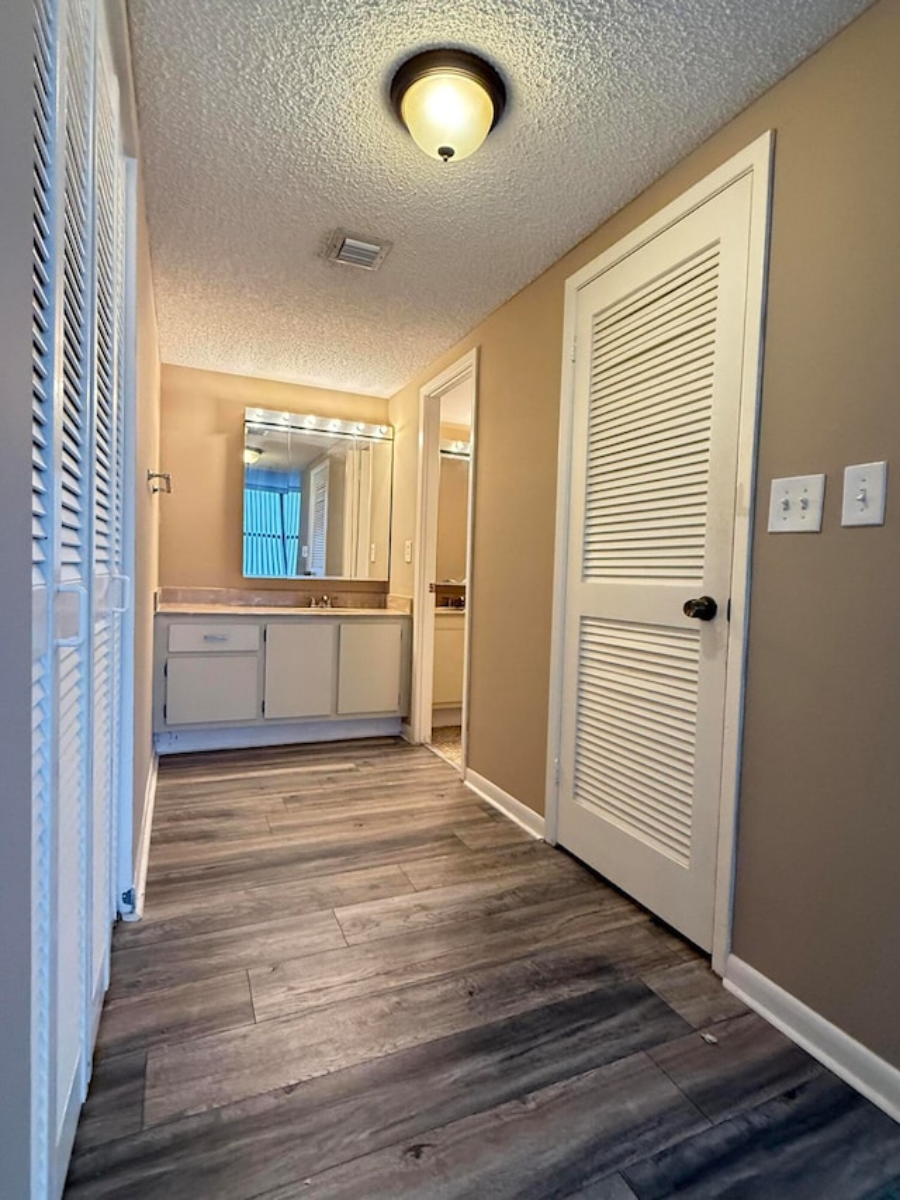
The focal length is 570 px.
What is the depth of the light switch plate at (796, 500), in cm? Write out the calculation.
Opposite edges: (796, 476), (796, 534)
Actual size ≈ 13.4 cm
Size in pixels = 534 - 476 = 58 px
Distance from the camera = focal length × actual size / size in pixels = 570 × 13.4 / 58 = 131.7 cm
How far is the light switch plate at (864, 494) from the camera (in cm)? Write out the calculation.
Opposite edges: (866, 463), (862, 527)
Actual size ≈ 13.4 cm
Size in pixels = √((866 - 862)² + (527 - 463)²) = 64 px
Distance from the camera = focal length × actual size / size in pixels = 570 × 13.4 / 64 = 119.3 cm
